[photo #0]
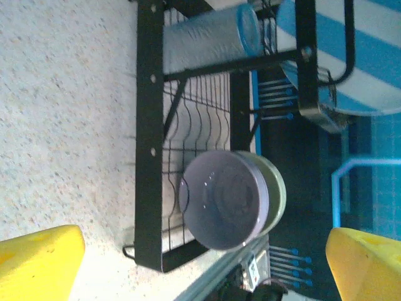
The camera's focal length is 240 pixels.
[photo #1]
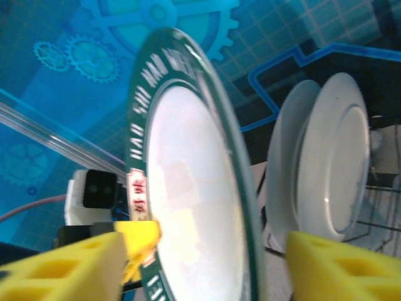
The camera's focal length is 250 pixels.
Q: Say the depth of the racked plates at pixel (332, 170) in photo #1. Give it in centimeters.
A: Looks like 22 cm.
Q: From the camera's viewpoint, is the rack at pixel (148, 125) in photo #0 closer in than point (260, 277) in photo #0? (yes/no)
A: yes
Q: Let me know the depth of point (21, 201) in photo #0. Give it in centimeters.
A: Around 24 cm.
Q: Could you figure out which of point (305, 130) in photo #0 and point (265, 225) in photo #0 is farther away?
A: Point (305, 130) in photo #0 is farther.
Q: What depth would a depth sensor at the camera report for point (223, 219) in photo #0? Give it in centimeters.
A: Somewhere near 41 cm.
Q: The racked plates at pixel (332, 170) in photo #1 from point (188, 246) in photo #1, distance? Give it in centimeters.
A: I'd say 14 cm.
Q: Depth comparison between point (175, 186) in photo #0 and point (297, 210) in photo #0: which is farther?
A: Point (297, 210) in photo #0.
